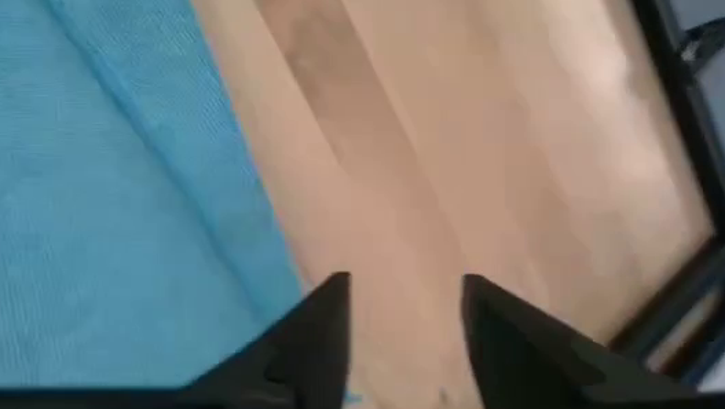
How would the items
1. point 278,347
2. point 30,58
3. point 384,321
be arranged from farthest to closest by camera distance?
point 384,321 > point 30,58 > point 278,347

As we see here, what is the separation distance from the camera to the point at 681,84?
36.3cm

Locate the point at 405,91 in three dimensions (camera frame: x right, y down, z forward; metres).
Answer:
(0.026, -0.068, 0.271)

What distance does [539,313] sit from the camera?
7.6cm

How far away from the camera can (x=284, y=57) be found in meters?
0.243

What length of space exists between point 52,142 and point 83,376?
0.343ft

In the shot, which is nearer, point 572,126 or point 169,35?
point 169,35

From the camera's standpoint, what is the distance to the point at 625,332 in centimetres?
33.4

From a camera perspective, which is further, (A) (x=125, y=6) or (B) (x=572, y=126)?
(B) (x=572, y=126)

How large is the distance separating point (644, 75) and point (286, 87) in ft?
0.977

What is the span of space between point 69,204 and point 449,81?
0.217 metres

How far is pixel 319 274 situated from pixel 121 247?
0.097 metres

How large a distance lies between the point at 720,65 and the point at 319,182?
1.269ft

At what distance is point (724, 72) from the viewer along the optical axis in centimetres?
39.2

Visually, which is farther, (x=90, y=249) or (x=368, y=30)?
(x=368, y=30)

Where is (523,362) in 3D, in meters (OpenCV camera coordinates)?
(0.026, 0.025, 0.070)

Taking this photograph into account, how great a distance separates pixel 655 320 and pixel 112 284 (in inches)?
14.45

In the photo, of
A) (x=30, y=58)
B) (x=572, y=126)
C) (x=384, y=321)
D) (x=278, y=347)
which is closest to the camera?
(x=278, y=347)

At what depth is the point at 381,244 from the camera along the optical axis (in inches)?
10.23

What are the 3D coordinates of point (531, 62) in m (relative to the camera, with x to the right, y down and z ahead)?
(0.118, -0.099, 0.313)

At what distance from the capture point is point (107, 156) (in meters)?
0.208

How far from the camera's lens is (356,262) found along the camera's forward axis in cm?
25.3

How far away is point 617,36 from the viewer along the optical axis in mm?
349
